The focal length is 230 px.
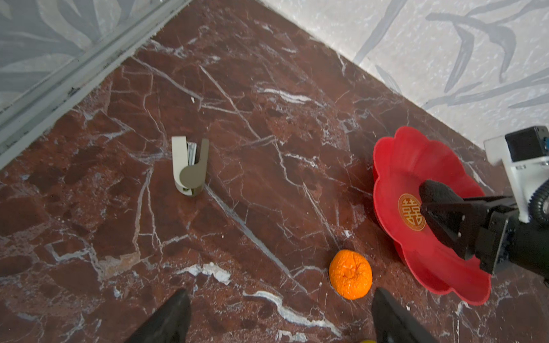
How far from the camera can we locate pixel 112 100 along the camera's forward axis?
28.1 cm

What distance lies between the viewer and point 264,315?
245mm

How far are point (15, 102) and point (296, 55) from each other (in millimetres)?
416

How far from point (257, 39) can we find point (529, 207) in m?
0.437

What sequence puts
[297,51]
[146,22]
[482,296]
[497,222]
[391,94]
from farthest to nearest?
[391,94] → [297,51] → [146,22] → [482,296] → [497,222]

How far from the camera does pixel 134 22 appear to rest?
39.6cm

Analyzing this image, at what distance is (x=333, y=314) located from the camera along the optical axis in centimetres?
27.0

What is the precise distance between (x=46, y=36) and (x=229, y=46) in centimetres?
23.4

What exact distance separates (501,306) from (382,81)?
0.468m

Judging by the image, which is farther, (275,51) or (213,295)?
(275,51)

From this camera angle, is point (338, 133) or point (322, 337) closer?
point (322, 337)

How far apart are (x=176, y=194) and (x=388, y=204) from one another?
1.046 ft

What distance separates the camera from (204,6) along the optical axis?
404 mm

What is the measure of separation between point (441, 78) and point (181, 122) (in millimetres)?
549

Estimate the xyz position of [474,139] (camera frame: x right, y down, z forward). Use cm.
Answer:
(52.0, -7.7, 57.2)

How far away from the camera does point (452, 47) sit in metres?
0.447

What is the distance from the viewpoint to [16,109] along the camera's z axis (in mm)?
286

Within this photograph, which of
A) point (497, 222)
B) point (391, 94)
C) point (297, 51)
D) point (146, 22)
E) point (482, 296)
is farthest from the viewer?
point (391, 94)

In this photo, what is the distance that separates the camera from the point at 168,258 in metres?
0.237

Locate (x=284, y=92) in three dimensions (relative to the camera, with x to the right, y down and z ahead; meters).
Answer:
(0.017, -0.127, 0.388)

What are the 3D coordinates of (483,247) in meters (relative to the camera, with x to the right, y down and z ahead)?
(0.230, 0.078, 0.242)

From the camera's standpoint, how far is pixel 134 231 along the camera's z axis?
9.31 inches

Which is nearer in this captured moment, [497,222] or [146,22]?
[497,222]
